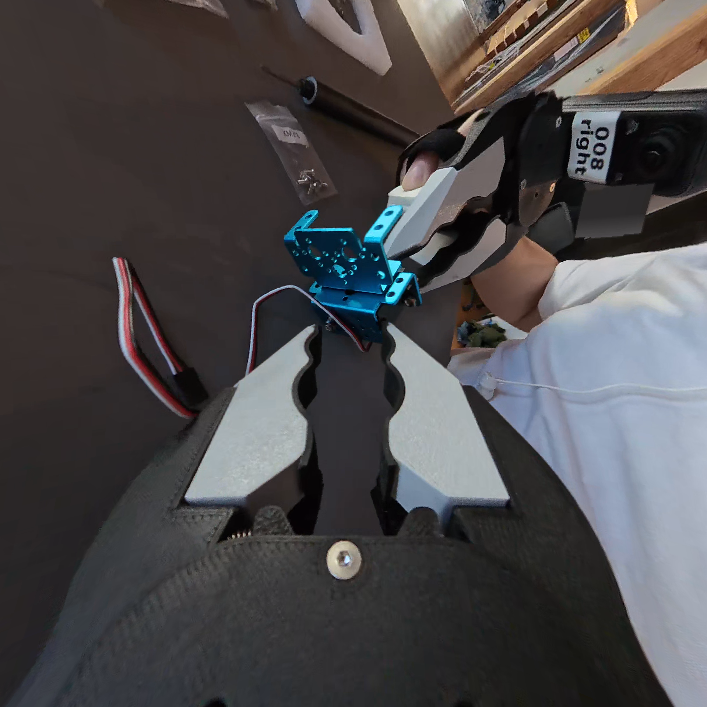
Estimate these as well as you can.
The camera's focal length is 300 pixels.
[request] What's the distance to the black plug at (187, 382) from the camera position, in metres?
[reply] 0.121 metres
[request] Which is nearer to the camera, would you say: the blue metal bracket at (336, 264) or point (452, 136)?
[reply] the blue metal bracket at (336, 264)
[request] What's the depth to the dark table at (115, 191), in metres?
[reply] 0.120 metres
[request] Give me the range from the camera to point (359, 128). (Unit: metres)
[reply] 0.260 metres
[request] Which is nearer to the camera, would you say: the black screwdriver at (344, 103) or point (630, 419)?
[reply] point (630, 419)
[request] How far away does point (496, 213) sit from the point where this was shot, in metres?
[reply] 0.211 metres
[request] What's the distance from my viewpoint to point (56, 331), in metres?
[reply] 0.099 metres
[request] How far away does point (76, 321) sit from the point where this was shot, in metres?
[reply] 0.103 metres
